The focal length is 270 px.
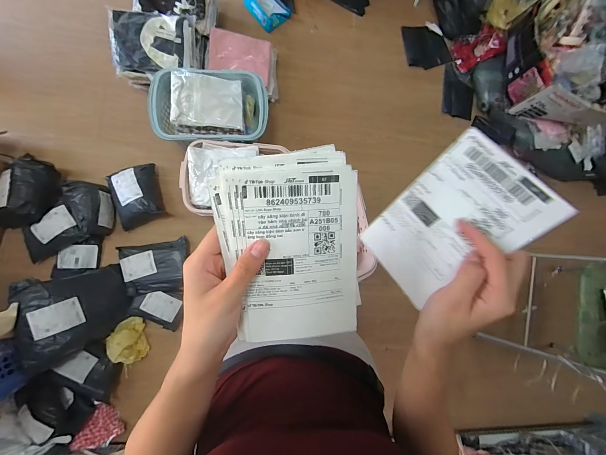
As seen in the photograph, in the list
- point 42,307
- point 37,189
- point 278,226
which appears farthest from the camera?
point 37,189

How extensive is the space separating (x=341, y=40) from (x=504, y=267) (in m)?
1.623

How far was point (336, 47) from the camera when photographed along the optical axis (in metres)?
1.465

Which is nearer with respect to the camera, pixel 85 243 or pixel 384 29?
pixel 85 243

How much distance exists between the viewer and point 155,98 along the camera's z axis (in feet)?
3.508

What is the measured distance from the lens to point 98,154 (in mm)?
1309

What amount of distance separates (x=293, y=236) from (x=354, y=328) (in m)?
0.110

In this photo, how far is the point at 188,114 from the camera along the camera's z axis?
1.055 m

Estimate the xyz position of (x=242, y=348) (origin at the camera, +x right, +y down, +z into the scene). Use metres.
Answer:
(-0.096, 0.193, 0.435)

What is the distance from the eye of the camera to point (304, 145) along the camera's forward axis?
1.380 meters

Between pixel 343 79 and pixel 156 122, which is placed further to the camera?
pixel 343 79

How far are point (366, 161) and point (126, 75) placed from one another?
1.164 metres

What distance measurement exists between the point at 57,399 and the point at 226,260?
52.81 inches

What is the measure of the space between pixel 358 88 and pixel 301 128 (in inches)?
14.58

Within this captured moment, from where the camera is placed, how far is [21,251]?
4.085ft

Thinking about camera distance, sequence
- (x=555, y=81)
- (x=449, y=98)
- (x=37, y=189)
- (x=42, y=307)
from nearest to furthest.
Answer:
(x=42, y=307)
(x=37, y=189)
(x=555, y=81)
(x=449, y=98)

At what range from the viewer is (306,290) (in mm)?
247

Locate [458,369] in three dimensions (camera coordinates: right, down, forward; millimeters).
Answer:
(911, 829, 1599)

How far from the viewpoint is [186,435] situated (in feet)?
0.907

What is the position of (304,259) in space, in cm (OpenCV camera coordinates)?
(0.1, 2.8, 24.0)

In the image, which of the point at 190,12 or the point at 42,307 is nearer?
the point at 42,307

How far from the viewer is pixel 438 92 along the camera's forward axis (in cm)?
148.3

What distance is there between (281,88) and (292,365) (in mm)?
1314
